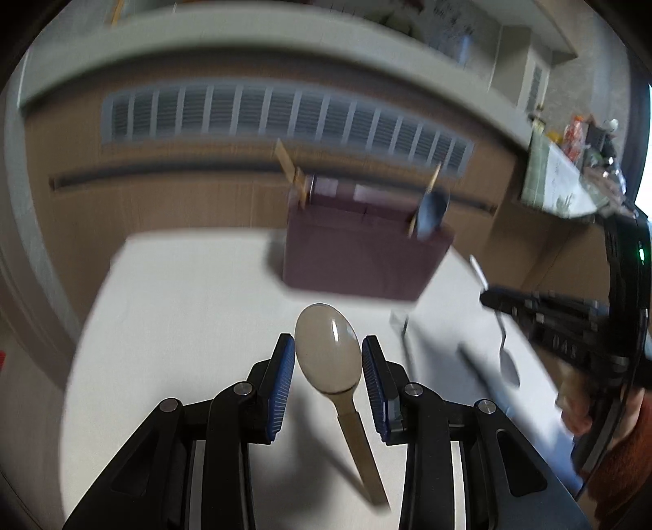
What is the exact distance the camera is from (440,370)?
0.240 m

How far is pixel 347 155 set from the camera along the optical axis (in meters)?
0.325

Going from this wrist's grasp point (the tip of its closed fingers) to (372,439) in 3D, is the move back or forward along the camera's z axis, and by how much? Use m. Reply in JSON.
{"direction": "forward", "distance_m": 0.042}

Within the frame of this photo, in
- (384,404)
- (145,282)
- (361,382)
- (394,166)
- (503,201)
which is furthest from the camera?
(503,201)

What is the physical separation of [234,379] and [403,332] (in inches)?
7.43

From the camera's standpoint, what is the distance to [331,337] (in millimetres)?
124

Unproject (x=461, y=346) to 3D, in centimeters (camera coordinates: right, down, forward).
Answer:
(16.8, 8.9, 27.2)

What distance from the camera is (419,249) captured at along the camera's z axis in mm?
254

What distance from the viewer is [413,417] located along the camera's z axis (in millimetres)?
64

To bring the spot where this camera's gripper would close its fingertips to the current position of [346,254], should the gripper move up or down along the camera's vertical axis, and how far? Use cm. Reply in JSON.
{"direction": "up", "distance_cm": 5.6}

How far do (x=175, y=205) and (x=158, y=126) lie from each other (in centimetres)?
12.0

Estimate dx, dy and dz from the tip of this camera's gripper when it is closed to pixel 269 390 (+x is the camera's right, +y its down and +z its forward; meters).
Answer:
(-0.019, 0.003, -0.056)

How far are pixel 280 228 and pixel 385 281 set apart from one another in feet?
0.609

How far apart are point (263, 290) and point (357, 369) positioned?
0.189 m

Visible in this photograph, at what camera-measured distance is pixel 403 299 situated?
0.304 m

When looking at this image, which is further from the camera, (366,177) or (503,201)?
(503,201)

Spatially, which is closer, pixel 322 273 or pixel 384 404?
pixel 384 404

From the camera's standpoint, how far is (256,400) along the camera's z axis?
72 mm

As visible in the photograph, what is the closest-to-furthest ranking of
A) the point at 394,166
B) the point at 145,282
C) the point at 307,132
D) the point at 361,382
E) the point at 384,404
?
the point at 384,404, the point at 361,382, the point at 145,282, the point at 307,132, the point at 394,166

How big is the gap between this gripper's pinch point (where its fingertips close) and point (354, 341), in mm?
15

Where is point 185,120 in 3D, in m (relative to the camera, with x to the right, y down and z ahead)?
(-0.178, -0.194, 0.234)

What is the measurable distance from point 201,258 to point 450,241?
30.3cm

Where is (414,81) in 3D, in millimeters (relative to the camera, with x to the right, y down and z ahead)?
(122, -269, 256)

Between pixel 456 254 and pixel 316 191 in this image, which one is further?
pixel 456 254

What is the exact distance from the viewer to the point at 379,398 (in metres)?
0.075

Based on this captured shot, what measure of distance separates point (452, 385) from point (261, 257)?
281mm

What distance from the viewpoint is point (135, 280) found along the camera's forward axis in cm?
24.2
